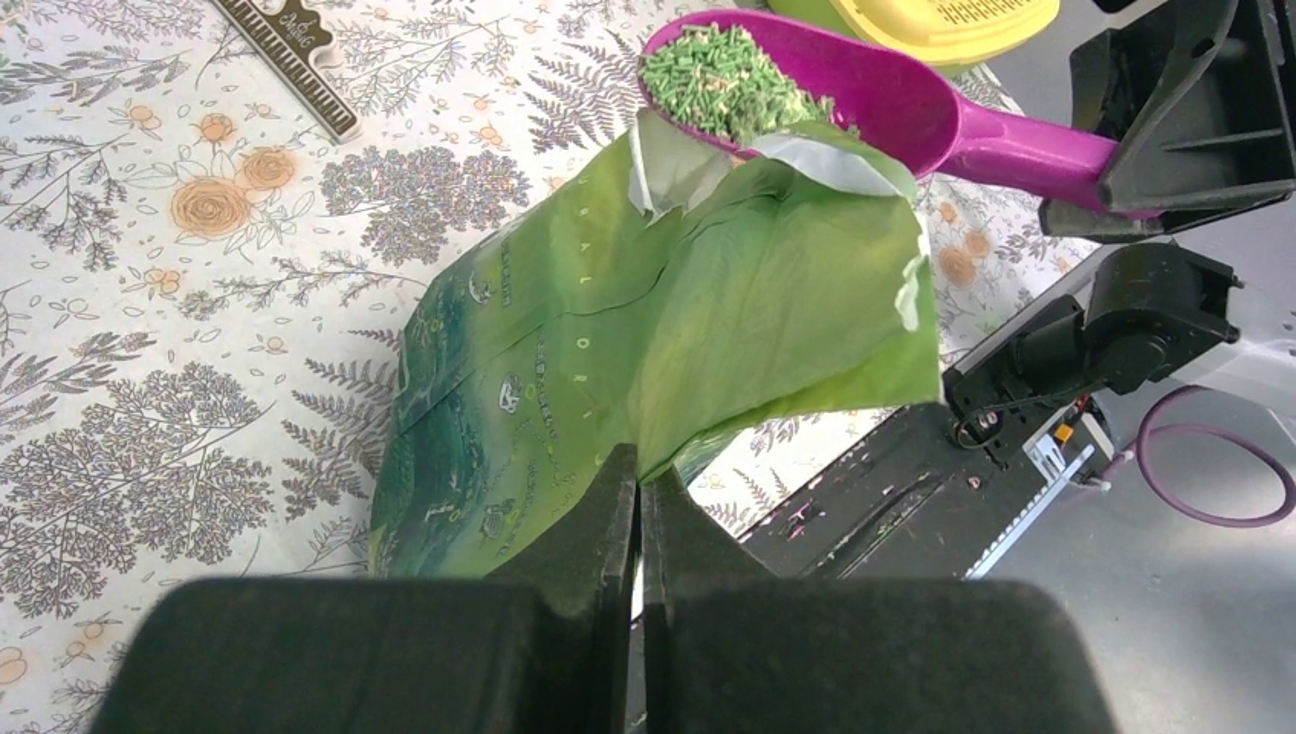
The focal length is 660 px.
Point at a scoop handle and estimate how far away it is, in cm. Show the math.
Pixel: (1018, 152)
Edge pixels: (1022, 189), (1040, 122)
Apparent span = √((1040 - 1022)² + (189 - 122)²) = 69 px
Real span ≈ 2.6 cm
Distance from the camera = focal length × real span / apparent span = 660 × 2.6 / 69 = 24.9 cm
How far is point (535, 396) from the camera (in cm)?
20.5
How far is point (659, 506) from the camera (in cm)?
10.3
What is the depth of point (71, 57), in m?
0.380
